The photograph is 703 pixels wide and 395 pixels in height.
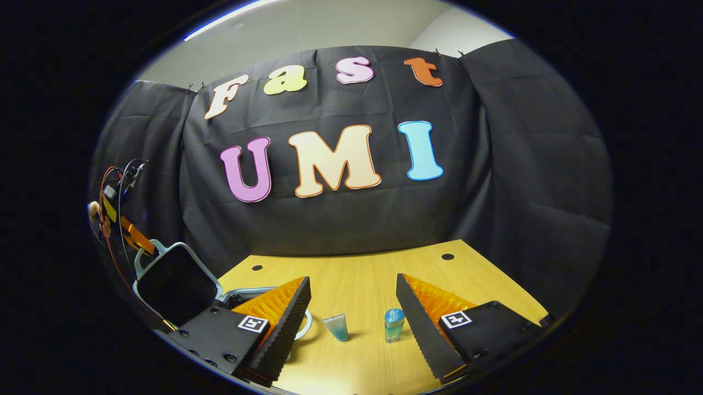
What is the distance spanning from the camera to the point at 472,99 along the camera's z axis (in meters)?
0.70

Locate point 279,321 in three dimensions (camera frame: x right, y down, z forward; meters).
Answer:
(-0.041, 0.076, 0.074)

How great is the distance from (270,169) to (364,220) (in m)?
0.49

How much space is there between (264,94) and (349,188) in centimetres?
73.0

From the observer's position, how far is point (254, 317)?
6.7cm

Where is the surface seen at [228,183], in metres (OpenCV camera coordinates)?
(-0.624, -0.119, 0.738)

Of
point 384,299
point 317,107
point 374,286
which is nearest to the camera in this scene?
point 384,299

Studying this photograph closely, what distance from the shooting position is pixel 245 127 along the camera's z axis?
69.3 cm

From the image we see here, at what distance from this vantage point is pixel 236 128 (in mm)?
691

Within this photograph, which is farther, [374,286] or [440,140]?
[440,140]

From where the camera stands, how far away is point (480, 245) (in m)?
0.84

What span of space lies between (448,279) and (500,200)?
2.158 ft

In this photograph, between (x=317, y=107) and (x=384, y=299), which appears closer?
(x=384, y=299)

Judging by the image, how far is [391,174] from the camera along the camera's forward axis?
0.75 m

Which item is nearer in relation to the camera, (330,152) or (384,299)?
(384,299)

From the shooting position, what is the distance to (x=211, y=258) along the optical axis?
31.55 inches

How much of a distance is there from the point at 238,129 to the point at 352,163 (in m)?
0.63

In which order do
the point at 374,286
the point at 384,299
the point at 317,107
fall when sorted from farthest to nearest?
1. the point at 317,107
2. the point at 374,286
3. the point at 384,299

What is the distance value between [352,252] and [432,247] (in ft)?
1.26

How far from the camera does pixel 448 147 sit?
0.74m

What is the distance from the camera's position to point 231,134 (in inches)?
27.31

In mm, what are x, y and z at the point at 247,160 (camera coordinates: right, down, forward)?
(-488, -235, 715)

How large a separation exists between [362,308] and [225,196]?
2.759 ft
